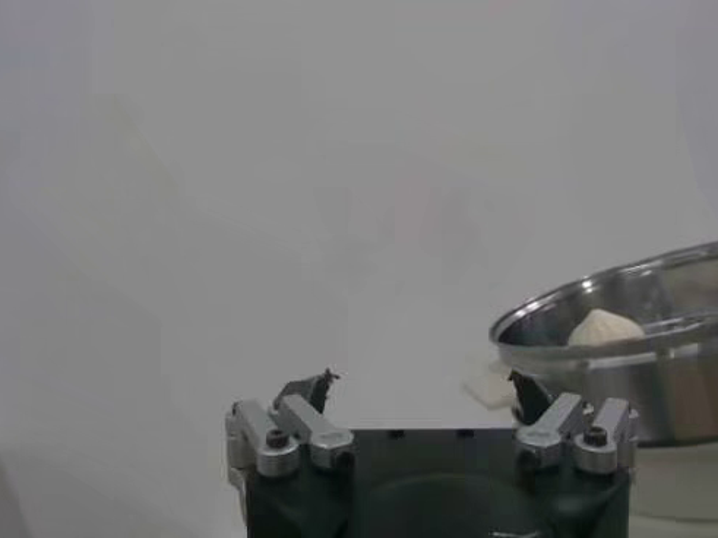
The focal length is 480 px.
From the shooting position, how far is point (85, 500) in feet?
2.254

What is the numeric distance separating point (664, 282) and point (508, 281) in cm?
24.0

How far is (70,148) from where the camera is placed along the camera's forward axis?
2.209 ft

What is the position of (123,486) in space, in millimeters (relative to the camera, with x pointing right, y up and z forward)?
(-325, -301, 689)

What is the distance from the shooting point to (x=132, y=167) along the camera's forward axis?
2.224ft

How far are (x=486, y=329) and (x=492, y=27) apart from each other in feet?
1.476

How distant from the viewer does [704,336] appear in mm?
276

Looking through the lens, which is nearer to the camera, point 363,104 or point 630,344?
point 630,344

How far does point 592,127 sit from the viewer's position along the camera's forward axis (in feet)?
2.321

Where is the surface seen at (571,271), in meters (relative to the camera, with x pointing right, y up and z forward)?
(0.323, -0.003, 0.708)

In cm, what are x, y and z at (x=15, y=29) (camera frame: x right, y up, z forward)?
(-44.8, 31.3, 66.4)

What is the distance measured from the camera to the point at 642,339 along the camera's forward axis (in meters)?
0.293

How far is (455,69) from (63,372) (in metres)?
0.694

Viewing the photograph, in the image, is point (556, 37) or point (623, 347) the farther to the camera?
point (556, 37)

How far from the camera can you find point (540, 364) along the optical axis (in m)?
0.348

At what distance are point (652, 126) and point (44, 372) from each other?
3.127 ft

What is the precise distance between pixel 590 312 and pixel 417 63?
43.4 cm

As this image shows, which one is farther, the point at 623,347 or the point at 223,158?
the point at 223,158

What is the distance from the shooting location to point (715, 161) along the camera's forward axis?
0.715m

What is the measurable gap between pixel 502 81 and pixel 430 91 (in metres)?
0.111

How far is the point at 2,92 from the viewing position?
66.7 cm
